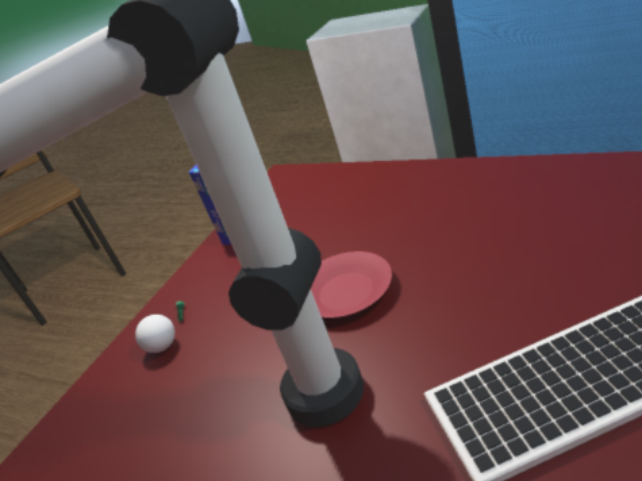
Question: Determine whether the plate near (350, 283) or the keyboard near (608, 369) is closer to the camera.
Answer: The keyboard

Question: Which one is more distant from the lens: the ball near (154, 334) or pixel (353, 83)?
Answer: Pixel (353, 83)

Question: Let me know whether pixel (26, 76) is farther from the camera than 100cm. Write 1 for yes and 0 for no.
Answer: 0

